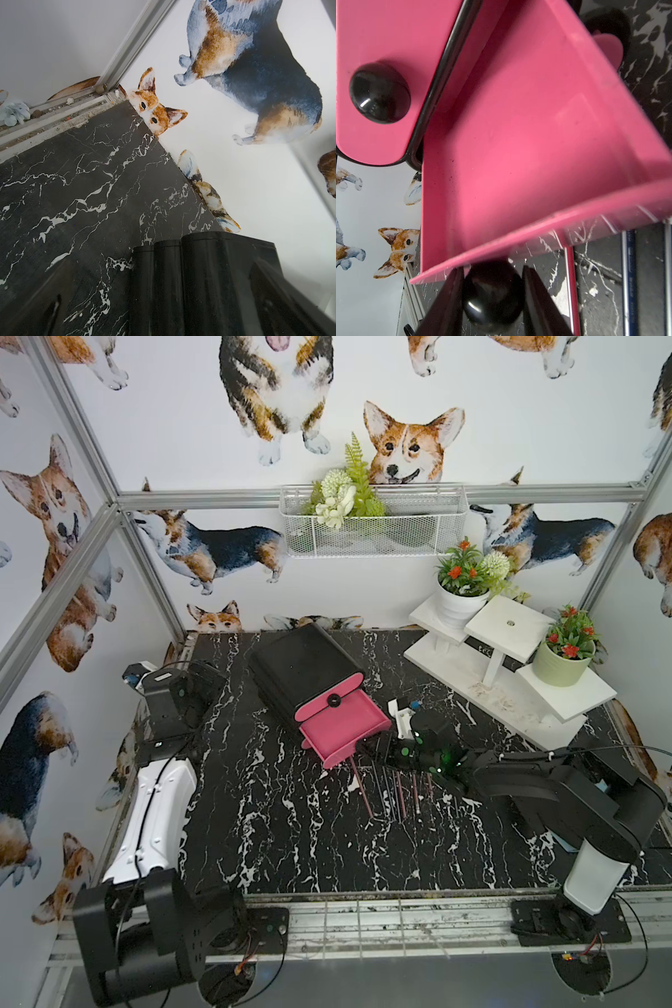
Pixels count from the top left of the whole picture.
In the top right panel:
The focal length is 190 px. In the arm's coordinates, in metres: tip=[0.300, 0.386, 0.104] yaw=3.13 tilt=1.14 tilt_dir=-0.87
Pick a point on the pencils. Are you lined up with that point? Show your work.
Pencils: at (670, 276)
Where the gripper would land if lowered straight down: (593, 263)
Error right in the image ≈ 0.046 m
Error up in the image ≈ -0.001 m
Image right, in the arm's axes = (cos(yaw), sin(yaw)) = (cos(3.13), sin(3.13)) = (-1.000, 0.012)
Image up, in the arm's axes = (-sin(yaw), cos(yaw)) = (-0.012, -1.000)
Move = error right × image right + error up × image up = 0.046 × (-1.000, 0.012) + (-0.001) × (-0.012, -1.000) = (-0.046, 0.002) m
New position = tip + move = (0.300, 0.386) + (-0.046, 0.002) = (0.254, 0.388) m
Length of the move = √((-0.046)² + 0.002²) = 0.046 m
Lined up (within 0.02 m)? 0.046 ≥ 0.02, so no
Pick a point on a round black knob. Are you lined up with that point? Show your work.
Round black knob: at (492, 299)
Where the gripper would land if lowered straight down: (593, 263)
Error right in the image ≈ 0.016 m (measured parallel to the ground, though from here the point appears left of the landing spot)
Error up in the image ≈ -0.003 m
Image right, in the arm's axes = (cos(yaw), sin(yaw)) = (cos(3.13), sin(3.13)) = (-1.000, 0.012)
Image up, in the arm's axes = (-sin(yaw), cos(yaw)) = (-0.012, -1.000)
Move = error right × image right + error up × image up = 0.016 × (-1.000, 0.012) + (-0.003) × (-0.012, -1.000) = (-0.016, 0.003) m
New position = tip + move = (0.300, 0.386) + (-0.016, 0.003) = (0.284, 0.389) m
Length of the move = √((-0.016)² + 0.003²) = 0.016 m
Lined up (within 0.02 m)? 0.016 < 0.02, so yes
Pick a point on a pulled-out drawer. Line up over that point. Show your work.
Pulled-out drawer: at (523, 130)
Where the gripper would land if lowered straight down: (593, 263)
Error right in the image ≈ 0.011 m (measured parallel to the ground, though from here the point appears left of the landing spot)
Error up in the image ≈ 0.077 m
Image right, in the arm's axes = (cos(yaw), sin(yaw)) = (cos(3.13), sin(3.13)) = (-1.000, 0.012)
Image up, in the arm's axes = (-sin(yaw), cos(yaw)) = (-0.012, -1.000)
Move = error right × image right + error up × image up = 0.011 × (-1.000, 0.012) + 0.077 × (-0.012, -1.000) = (-0.012, -0.077) m
New position = tip + move = (0.300, 0.386) + (-0.012, -0.077) = (0.288, 0.309) m
Length of the move = √((-0.012)² + (-0.077)²) = 0.078 m
Lined up before the move (within 0.02 m)? 0.078 ≥ 0.02, so no
